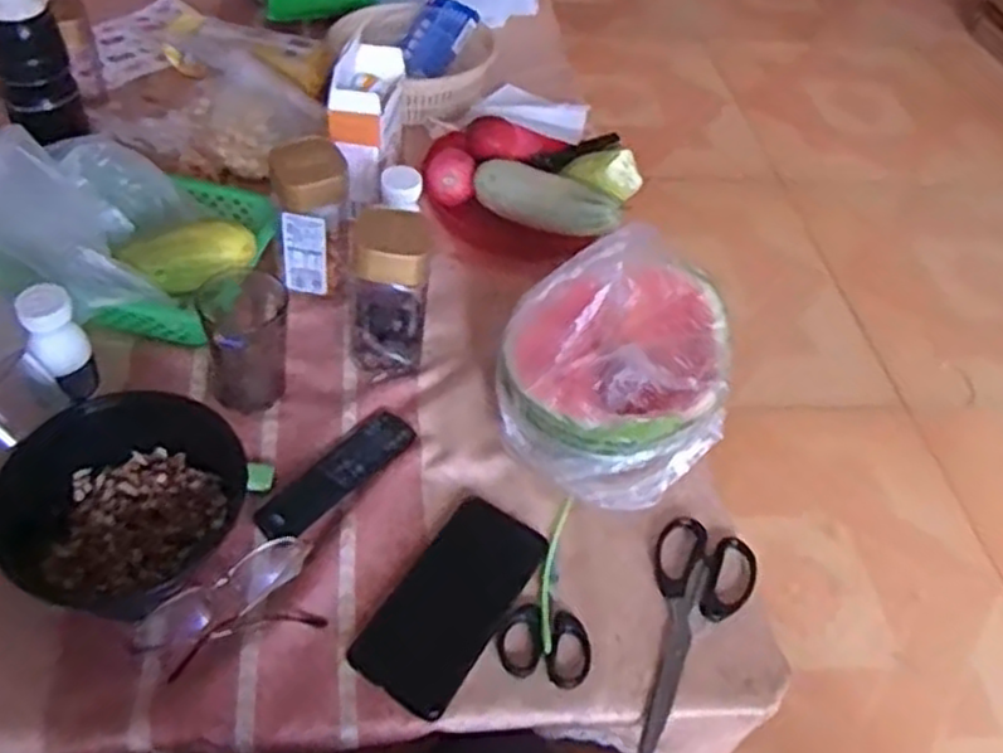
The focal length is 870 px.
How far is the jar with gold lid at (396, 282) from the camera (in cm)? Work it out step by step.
Edges: (392, 208), (386, 380)
True span across the line of sight ≈ 15.1 cm
Span in pixels = √((392 - 386)² + (380 - 208)²) = 172 px
Distance from the camera = focal length · true span / span in pixels = 870 · 15.1 / 172 = 76.4 cm
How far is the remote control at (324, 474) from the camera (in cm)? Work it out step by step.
Edges: (263, 536), (403, 419)
True span across the line of sight ≈ 14.7 cm
Span in pixels = √((403 - 263)² + (536 - 419)²) = 182 px
Distance from the camera = focal length · true span / span in pixels = 870 · 14.7 / 182 = 70.3 cm
